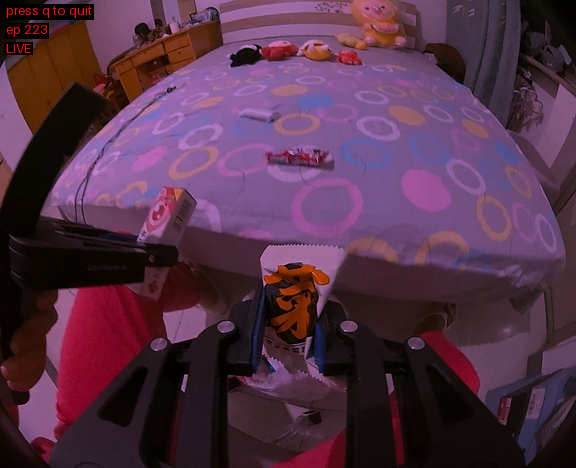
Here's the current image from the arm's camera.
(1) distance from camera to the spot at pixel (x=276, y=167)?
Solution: It's roughly 36.7 cm from the lens.
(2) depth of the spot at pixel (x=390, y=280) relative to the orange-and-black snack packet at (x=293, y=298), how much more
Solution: Approximately 25.8 cm.
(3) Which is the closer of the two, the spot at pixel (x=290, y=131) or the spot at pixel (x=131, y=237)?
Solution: Pretty sure it's the spot at pixel (x=131, y=237).
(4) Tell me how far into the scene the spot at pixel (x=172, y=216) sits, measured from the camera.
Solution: I'd estimate 17.0 cm.
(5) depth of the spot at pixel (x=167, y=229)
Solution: That's 16.6 cm.
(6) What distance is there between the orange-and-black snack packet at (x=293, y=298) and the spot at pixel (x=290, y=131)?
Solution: Straight line: 41.7 cm.
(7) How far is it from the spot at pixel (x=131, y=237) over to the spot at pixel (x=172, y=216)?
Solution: Roughly 4.6 cm in a straight line.
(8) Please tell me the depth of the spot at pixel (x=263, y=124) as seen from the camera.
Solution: Somewhere near 46.3 cm.
